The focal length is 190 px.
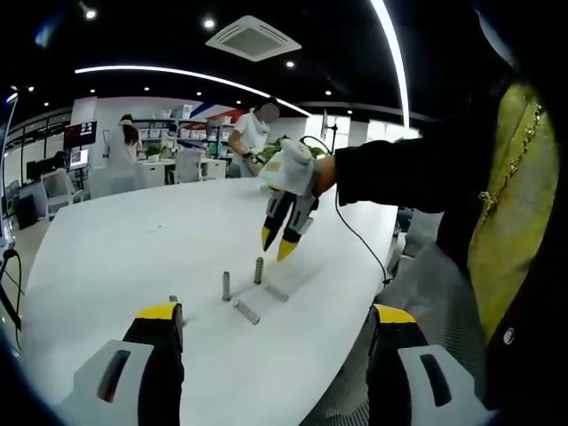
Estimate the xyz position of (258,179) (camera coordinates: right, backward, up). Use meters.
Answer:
(-0.168, -1.506, 0.333)

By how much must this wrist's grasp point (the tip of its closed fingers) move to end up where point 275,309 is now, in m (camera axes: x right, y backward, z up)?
(-0.010, -0.178, -0.092)

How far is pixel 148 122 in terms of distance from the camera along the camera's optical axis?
12.097ft

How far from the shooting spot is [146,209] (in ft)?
2.036

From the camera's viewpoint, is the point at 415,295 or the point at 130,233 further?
the point at 130,233

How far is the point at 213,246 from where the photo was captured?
1.498ft

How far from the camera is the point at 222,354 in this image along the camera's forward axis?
19.5cm

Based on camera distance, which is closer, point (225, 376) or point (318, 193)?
point (225, 376)

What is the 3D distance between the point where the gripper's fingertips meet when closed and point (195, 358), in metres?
0.178

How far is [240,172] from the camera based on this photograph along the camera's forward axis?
158.1 centimetres

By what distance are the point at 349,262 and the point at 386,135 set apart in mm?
5282

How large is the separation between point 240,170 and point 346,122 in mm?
4636

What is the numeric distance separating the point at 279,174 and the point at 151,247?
14.97 inches

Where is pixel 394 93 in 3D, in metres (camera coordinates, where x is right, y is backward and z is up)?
(2.362, -2.639, 2.599)

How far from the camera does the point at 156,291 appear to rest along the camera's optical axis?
271mm

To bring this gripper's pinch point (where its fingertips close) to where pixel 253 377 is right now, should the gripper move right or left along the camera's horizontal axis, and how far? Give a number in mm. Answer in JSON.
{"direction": "left", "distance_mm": 36}

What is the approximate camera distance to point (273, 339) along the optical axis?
9.20 inches

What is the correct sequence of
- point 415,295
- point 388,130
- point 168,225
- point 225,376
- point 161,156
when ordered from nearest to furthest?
point 225,376 → point 415,295 → point 168,225 → point 161,156 → point 388,130

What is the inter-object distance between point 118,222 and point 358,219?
1010 millimetres

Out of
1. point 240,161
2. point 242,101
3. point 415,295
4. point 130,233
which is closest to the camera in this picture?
point 415,295

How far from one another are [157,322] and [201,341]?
0.625 feet

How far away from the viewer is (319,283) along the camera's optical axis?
14.69 inches

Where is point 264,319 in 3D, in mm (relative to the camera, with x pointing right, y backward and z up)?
(-24, -268, -158)

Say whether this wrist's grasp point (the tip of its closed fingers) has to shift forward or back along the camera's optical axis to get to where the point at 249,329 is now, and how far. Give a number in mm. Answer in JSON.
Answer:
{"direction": "forward", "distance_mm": 130}

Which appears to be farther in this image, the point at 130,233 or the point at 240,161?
the point at 240,161

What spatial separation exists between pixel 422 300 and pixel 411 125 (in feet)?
17.406

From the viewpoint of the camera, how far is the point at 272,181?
0.856 feet
